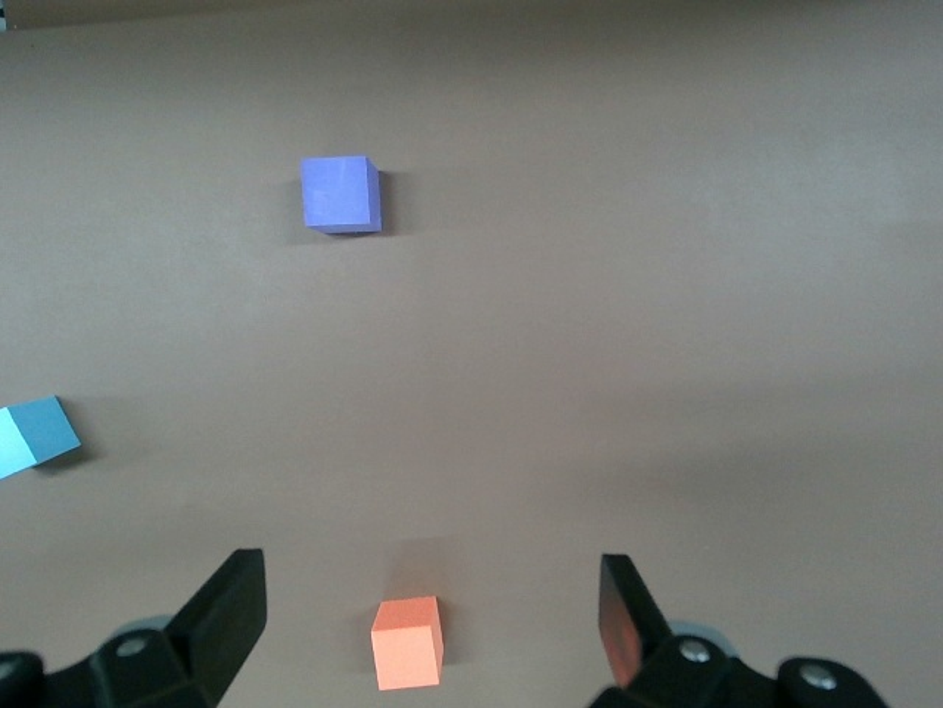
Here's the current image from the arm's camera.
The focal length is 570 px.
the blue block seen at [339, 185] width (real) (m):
0.071
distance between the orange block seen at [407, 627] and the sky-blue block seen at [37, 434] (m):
0.410
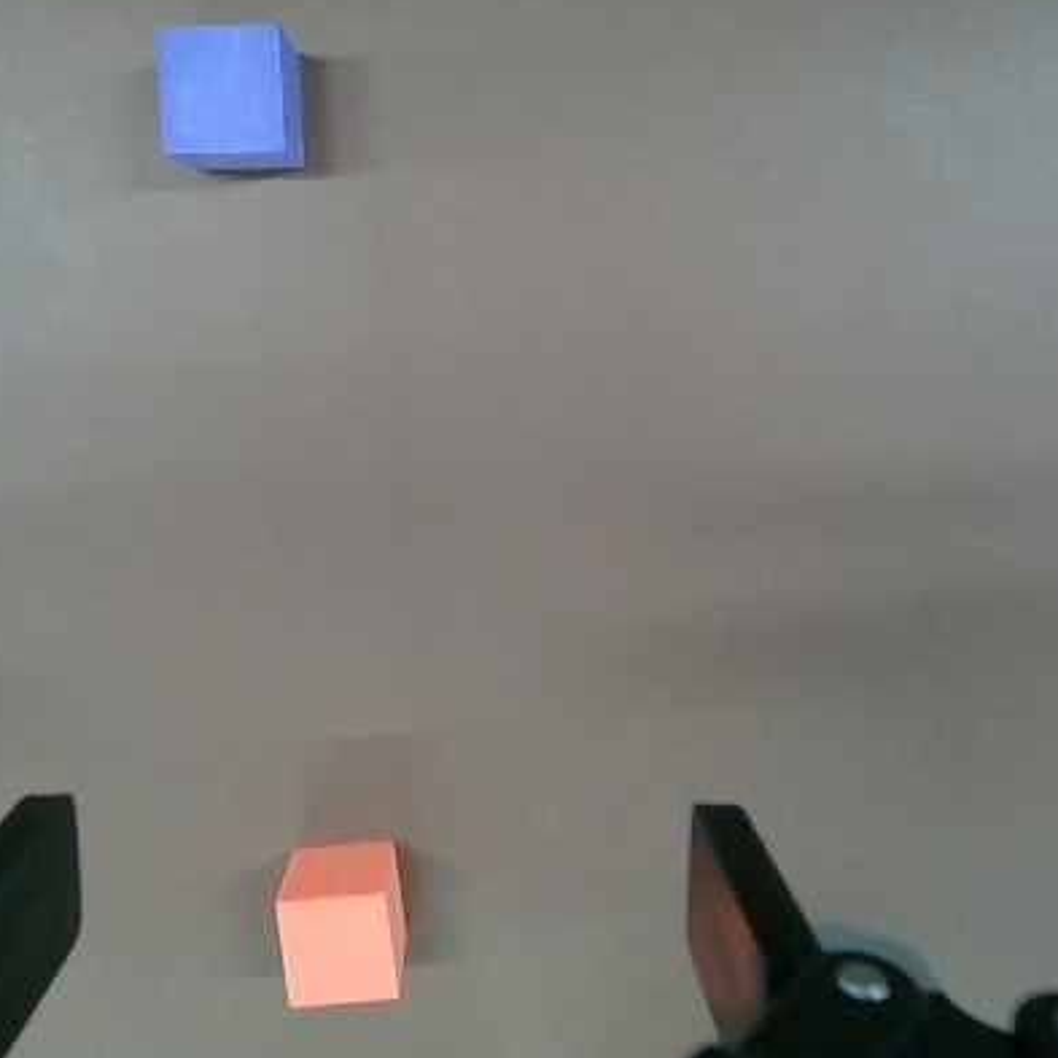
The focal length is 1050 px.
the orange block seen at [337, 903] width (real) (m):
0.069
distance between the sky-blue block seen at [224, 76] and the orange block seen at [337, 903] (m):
0.433
